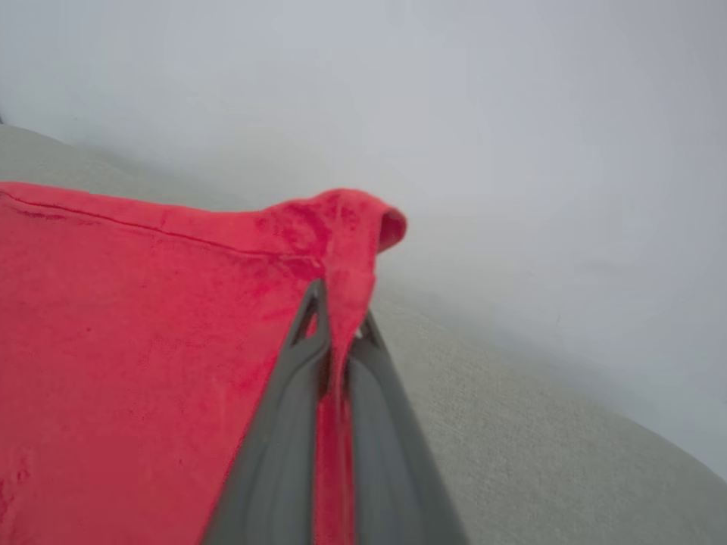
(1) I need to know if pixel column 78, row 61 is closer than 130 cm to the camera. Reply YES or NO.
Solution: YES
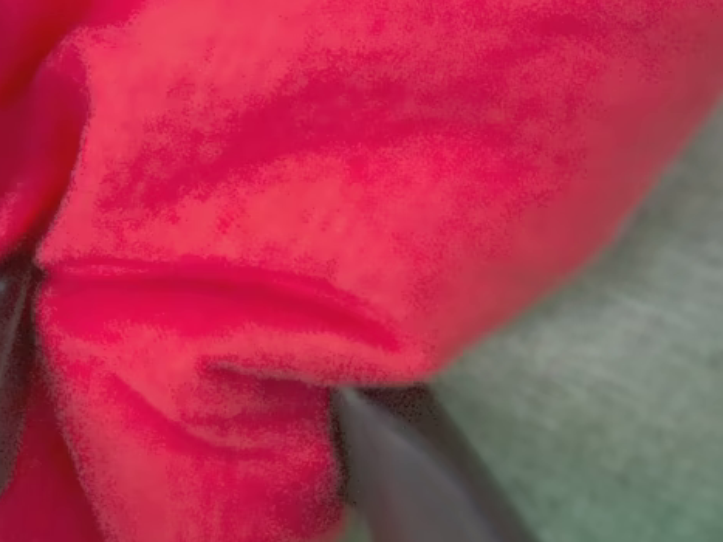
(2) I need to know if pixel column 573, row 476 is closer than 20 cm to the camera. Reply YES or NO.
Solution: YES
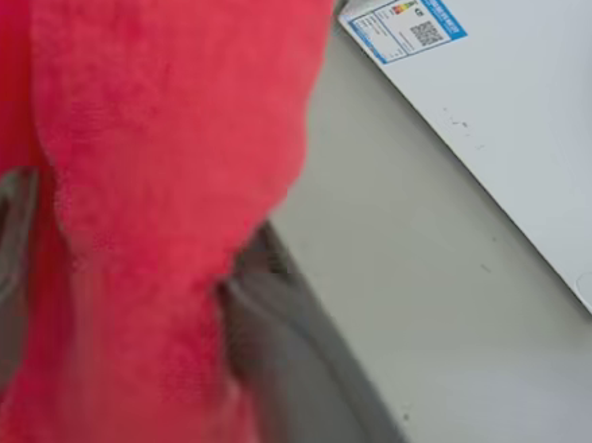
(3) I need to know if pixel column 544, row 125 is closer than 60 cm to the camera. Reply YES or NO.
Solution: NO
